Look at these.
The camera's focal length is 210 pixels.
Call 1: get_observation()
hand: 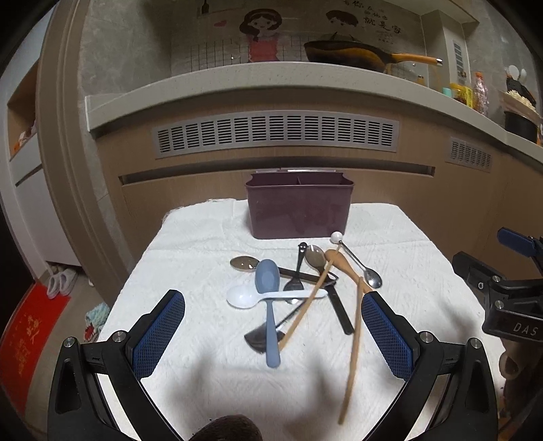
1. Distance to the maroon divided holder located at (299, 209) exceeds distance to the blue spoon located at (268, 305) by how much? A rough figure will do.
9 centimeters.
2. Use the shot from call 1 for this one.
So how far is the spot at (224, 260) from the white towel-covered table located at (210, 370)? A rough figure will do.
18 centimeters.
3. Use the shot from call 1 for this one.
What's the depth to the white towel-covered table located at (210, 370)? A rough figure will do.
18 centimeters.
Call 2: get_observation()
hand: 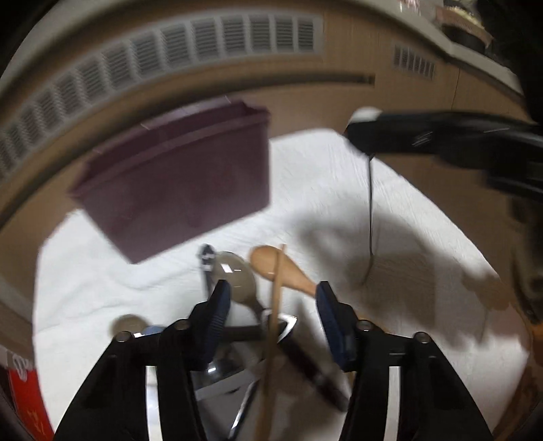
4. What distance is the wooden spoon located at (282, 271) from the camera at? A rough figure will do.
17 centimeters.
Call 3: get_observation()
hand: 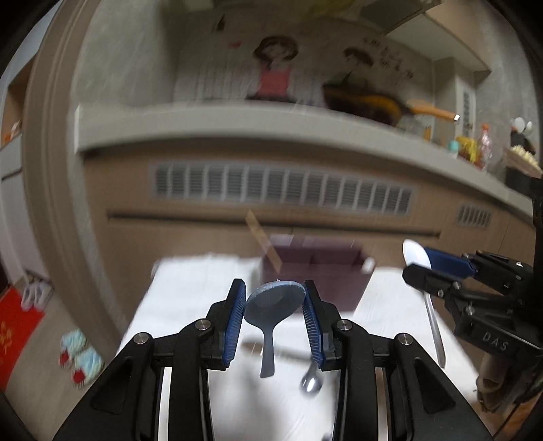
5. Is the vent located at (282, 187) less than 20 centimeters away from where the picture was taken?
No.
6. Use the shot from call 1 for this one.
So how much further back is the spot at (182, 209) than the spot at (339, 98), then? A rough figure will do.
12 centimeters.
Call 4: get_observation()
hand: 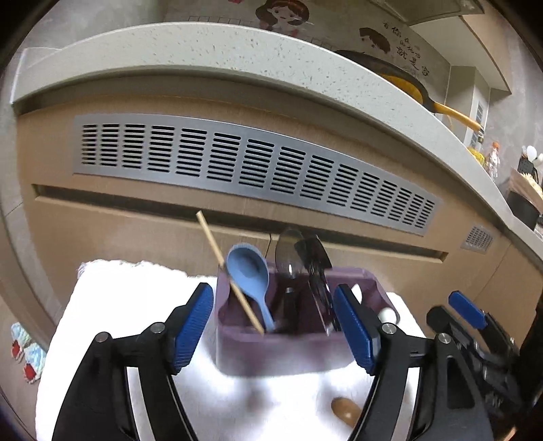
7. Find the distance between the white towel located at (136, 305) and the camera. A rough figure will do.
21 centimeters.
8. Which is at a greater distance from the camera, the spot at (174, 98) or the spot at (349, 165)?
The spot at (349, 165).
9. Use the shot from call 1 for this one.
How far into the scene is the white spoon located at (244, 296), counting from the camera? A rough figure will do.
27 centimeters.
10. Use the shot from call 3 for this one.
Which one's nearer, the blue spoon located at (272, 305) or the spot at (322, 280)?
The blue spoon located at (272, 305).
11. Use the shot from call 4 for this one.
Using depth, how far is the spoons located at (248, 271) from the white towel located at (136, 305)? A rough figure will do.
16 centimeters.
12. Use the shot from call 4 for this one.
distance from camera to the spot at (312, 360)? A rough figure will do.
18 centimeters.
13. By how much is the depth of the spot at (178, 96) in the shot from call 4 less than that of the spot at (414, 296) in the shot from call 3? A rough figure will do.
20 centimeters.
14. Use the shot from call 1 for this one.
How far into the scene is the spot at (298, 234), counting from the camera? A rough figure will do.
37 centimeters.
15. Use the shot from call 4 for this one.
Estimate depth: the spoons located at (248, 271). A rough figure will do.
19 centimeters.
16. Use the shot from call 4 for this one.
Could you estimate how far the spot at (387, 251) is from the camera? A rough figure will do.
33 centimeters.
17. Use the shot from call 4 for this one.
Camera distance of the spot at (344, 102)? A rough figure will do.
17 centimeters.
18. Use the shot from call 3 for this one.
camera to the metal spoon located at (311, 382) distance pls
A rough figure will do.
22 centimeters.
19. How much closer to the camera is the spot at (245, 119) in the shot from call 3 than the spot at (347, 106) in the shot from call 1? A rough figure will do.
7 centimeters.
